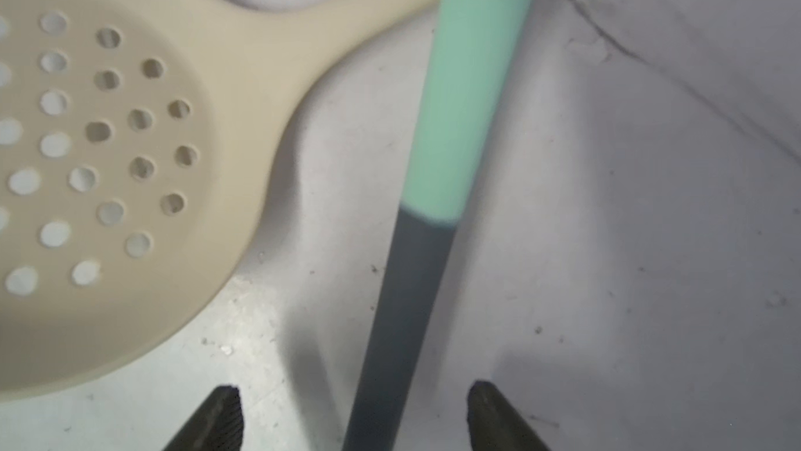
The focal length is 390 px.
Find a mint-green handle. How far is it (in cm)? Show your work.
Position in the image: (469, 56)
Endpoints: (438, 13), (518, 36)
Size in pixels = sqrt((518 - 438)^2 + (36 - 13)^2) = 83 px
Real size ≈ 1.7 cm
Distance from the camera = focal length * real size / size in pixels = 390 * 1.7 / 83 = 8.0 cm
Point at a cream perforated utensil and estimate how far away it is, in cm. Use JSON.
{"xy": [47, 105], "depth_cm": 10.0}
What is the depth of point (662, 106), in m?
0.102
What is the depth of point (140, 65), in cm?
10.8
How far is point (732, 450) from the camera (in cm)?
10.4
